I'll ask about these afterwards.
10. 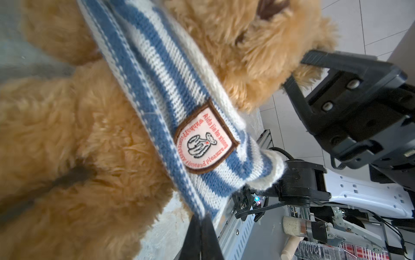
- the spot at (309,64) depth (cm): 12.2
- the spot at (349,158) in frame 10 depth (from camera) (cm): 11.7
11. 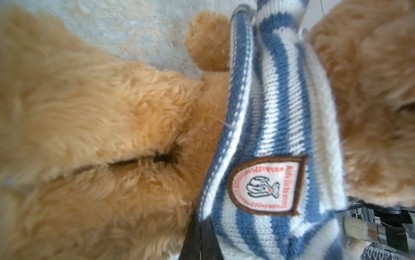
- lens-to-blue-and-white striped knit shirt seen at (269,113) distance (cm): 6.7
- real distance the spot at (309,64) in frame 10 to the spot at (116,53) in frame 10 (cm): 14.4
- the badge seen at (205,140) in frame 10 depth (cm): 8.0
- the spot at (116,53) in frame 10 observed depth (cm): 7.0
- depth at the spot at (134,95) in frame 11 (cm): 7.0
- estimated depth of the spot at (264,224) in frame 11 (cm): 7.6
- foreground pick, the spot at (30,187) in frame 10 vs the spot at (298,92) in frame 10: spot at (30,187) in frame 10
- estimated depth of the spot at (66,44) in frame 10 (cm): 9.0
